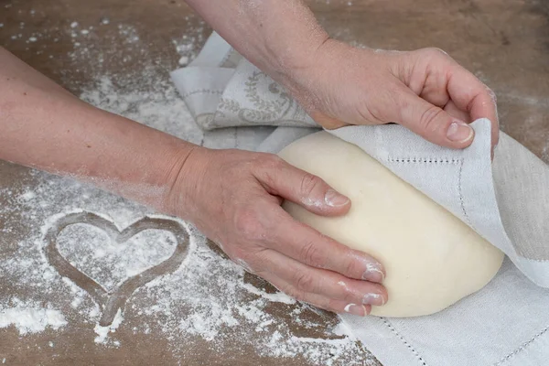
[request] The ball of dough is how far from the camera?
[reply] 770 millimetres
